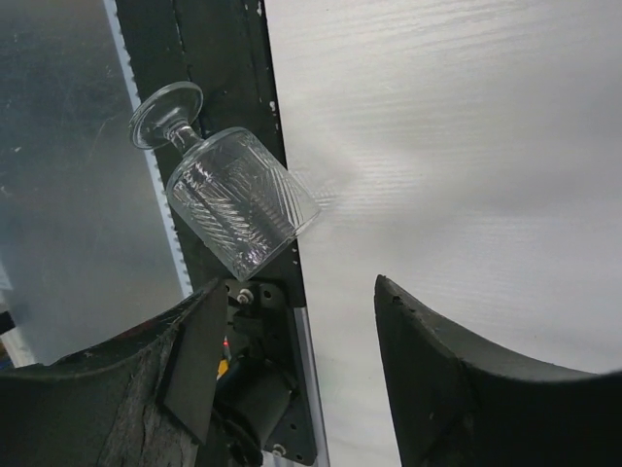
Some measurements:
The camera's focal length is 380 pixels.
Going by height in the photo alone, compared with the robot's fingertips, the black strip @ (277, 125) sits higher.
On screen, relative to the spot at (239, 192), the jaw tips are lower.
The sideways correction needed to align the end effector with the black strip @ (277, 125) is 1.8 centimetres to the left.
